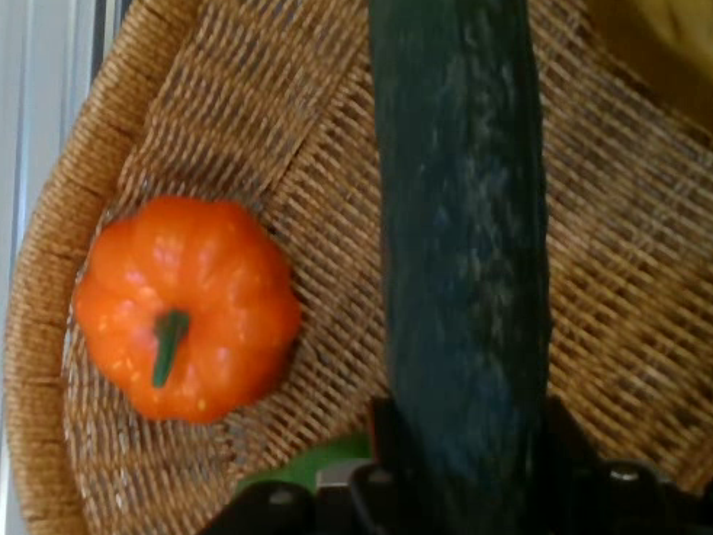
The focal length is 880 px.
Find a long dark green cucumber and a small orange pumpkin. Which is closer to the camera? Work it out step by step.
Long dark green cucumber: pixel (458, 239), depth ≈ 15.6 cm
Small orange pumpkin: pixel (185, 306), depth ≈ 29.3 cm
Comparison: 15.6 < 29.3
Closer: long dark green cucumber
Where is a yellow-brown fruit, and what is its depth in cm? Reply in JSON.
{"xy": [697, 18], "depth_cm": 22.7}
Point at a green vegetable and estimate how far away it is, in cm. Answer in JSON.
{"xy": [305, 467], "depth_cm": 25.8}
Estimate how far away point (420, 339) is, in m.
0.161
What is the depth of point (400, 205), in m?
0.165
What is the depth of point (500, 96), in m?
0.157
